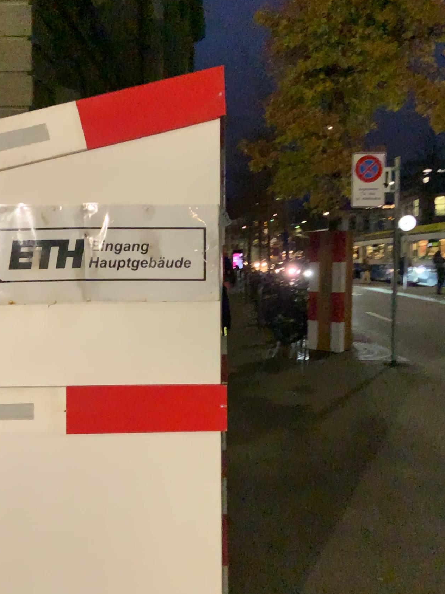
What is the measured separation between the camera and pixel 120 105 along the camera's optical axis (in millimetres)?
1677

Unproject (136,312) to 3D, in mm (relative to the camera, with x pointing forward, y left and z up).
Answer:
(1749, 269, -48)

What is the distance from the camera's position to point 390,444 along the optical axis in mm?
4585

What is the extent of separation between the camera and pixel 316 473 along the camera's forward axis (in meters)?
3.97

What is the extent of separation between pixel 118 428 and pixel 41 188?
0.78 meters

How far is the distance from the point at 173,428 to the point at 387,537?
1.92m

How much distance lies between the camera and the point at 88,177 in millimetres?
1716

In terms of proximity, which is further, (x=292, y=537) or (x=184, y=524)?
(x=292, y=537)

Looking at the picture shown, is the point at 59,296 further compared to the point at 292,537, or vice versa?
the point at 292,537

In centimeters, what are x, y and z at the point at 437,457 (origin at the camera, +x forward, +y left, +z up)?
(431, -164, -122)

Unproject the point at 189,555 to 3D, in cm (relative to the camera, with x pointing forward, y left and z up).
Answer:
(178, 10, -81)

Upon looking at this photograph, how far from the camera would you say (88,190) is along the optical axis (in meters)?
1.72

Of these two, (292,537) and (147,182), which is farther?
(292,537)

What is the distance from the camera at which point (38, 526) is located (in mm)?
1781

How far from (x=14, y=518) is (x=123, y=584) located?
400 mm

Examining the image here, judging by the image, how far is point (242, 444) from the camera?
4639 millimetres

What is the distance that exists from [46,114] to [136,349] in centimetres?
77

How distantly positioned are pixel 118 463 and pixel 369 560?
1708mm

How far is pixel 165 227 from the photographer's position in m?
1.70

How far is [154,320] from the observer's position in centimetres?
175

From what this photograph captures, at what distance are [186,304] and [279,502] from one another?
219 cm
